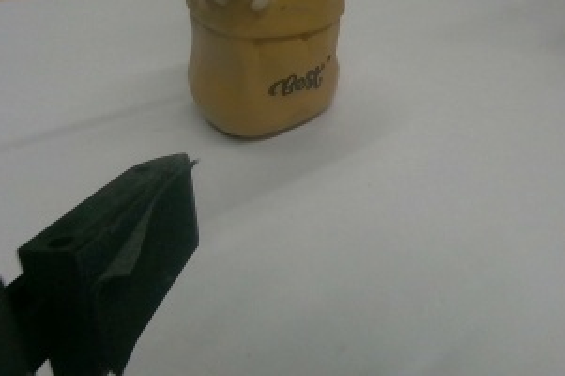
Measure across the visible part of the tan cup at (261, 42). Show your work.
Real span: about 7.3 cm
Endpoints: (192, 42), (336, 42)
Apparent span = 336 - 192 = 144 px
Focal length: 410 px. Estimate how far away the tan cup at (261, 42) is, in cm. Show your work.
Distance = focal length * real span / apparent span = 410 * 7.3 / 144 = 20.8 cm
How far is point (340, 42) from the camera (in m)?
0.313
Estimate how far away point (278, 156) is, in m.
0.214
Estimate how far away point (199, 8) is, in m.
0.182
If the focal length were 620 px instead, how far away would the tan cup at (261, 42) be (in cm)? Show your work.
Distance = focal length * real span / apparent span = 620 * 7.3 / 144 = 31.4 cm
